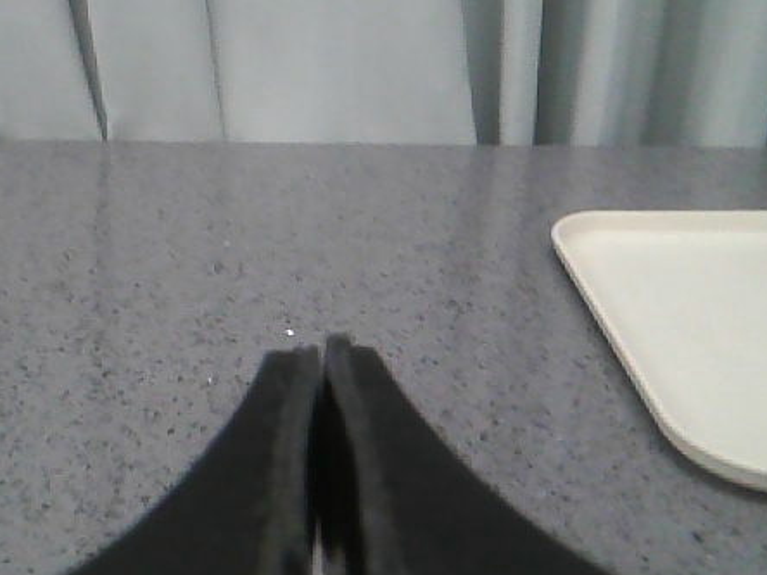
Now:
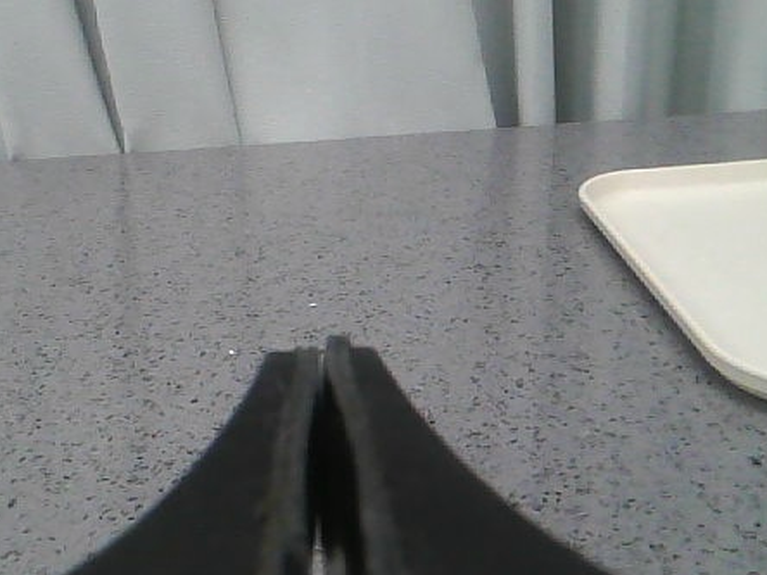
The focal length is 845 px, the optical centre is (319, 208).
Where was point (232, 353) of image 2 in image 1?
[210, 380]
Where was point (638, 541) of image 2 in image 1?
out of view
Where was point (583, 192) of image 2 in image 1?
[555, 232]
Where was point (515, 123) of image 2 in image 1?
[495, 141]
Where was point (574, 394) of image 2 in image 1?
[534, 452]
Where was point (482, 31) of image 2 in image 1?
[471, 49]
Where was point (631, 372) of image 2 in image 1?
[588, 431]
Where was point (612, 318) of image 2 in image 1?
[574, 371]
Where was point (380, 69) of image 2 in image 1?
[368, 78]
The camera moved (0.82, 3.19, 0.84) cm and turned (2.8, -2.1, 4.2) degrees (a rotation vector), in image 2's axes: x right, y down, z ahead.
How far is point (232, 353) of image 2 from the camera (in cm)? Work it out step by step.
In image 1: (210, 380)
Lens distortion: small
Corrected for the turn = (210, 380) rotated by (-2.8, 2.1, -4.2) degrees = (255, 429)
Disparity in y = 429 − 353 = 76 px
Pixels from centre = 429 − 208 = 221 px
Depth = (focal length × move down − pixels from centre × move ahead) / disparity = (845 × 3.19 − 221 × 0.84) / 76 = (2695.55 − 185.64) / 76 = 2509.91 / 76 = 33.0 cm
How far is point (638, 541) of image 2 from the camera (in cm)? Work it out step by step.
In image 1: out of view, so can't triangulate
Estimated depth ≈ 22.2 cm
